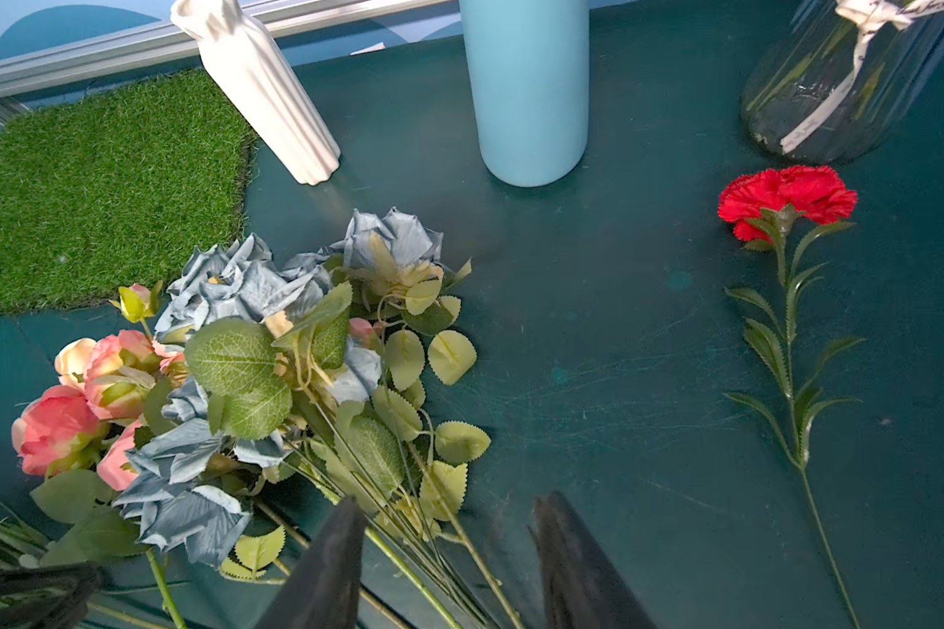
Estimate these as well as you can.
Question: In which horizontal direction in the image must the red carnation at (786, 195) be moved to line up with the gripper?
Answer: Left

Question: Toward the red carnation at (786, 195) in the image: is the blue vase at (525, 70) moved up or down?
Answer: Down

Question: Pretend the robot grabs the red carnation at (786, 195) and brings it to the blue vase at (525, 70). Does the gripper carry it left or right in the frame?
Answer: Left

